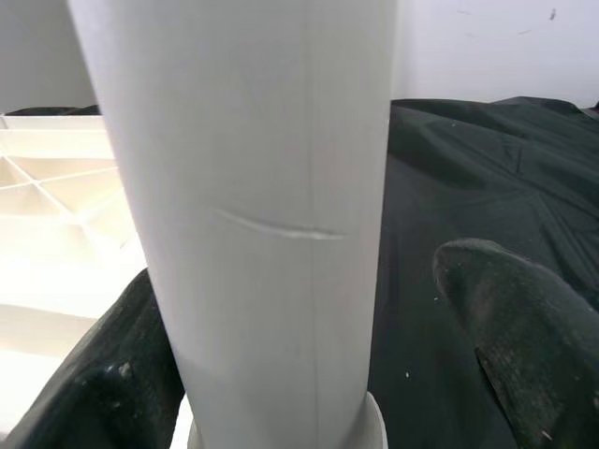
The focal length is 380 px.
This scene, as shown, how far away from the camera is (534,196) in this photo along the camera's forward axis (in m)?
0.292

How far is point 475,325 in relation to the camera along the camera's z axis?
0.079 meters

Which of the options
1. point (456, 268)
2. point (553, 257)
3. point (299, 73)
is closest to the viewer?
point (299, 73)

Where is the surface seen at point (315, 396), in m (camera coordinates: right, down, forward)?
(0.002, 0.030, 0.063)

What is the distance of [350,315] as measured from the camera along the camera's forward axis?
0.060m

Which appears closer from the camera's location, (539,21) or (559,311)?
(559,311)

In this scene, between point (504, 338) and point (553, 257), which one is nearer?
point (504, 338)

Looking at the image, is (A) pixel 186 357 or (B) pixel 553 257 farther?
(B) pixel 553 257

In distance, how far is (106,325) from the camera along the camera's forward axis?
2.45 inches

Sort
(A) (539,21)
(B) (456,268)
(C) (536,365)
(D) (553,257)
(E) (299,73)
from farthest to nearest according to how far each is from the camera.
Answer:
(A) (539,21) > (D) (553,257) > (B) (456,268) > (C) (536,365) > (E) (299,73)

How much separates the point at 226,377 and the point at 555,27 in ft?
1.883

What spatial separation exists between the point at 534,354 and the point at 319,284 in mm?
40

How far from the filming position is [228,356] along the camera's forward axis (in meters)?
0.059

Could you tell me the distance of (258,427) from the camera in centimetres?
6.5

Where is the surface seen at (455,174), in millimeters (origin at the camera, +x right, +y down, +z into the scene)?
(136, -39, 332)

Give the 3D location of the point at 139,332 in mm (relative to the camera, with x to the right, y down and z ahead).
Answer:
(-26, 18, 61)

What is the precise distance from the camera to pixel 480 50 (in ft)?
1.608

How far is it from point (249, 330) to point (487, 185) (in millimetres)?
306

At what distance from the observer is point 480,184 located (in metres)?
0.314

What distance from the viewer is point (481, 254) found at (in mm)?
81

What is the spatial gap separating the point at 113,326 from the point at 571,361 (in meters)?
0.072
